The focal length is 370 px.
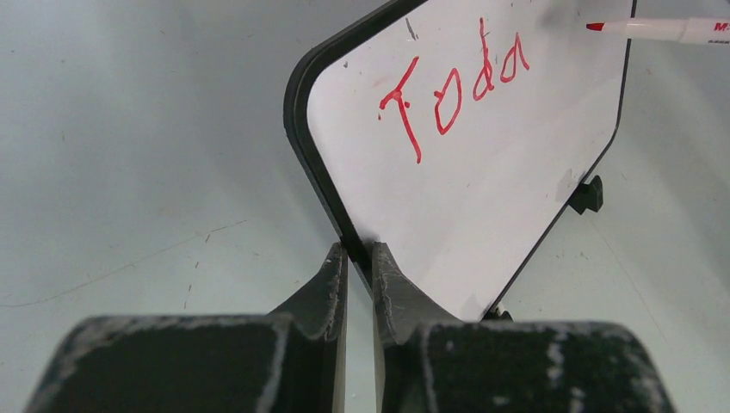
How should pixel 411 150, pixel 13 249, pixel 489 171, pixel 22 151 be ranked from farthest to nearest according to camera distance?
pixel 22 151, pixel 13 249, pixel 489 171, pixel 411 150

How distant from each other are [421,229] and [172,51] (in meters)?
0.277

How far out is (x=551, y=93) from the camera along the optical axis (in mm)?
220

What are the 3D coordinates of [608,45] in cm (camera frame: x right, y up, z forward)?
(17.1, 11.5, 26.0)

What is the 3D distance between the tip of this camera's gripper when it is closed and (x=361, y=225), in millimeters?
13

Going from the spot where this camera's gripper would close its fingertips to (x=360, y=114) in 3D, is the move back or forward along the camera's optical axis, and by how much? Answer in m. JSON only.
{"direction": "back", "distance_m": 0.021}

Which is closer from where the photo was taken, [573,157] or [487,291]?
[487,291]

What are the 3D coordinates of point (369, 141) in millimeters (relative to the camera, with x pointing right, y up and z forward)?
(1, 24, 134)

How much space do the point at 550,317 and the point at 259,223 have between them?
0.782ft

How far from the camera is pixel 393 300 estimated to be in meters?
0.088

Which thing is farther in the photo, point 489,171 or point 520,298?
point 520,298

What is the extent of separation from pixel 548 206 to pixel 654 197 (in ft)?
0.567

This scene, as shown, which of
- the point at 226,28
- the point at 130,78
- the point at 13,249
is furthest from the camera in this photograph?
the point at 226,28

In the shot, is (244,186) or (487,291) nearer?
(487,291)

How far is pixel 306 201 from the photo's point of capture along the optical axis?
0.941 feet

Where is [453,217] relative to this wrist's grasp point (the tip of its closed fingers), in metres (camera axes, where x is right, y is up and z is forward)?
(0.045, 0.014, 0.037)

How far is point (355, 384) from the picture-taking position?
247mm

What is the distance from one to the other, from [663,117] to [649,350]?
0.260m

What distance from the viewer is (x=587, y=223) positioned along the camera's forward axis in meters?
0.334

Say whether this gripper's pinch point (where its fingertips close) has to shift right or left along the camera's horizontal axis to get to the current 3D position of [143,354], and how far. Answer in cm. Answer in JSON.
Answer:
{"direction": "left", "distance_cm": 1.8}

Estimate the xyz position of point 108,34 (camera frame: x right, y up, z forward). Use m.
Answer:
(-0.216, 0.144, 0.306)

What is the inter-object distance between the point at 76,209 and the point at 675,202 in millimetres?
518

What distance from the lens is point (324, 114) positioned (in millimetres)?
118

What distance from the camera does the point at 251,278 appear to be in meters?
0.258

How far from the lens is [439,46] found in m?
0.144

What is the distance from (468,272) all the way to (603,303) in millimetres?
173

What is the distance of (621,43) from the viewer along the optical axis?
0.912 feet
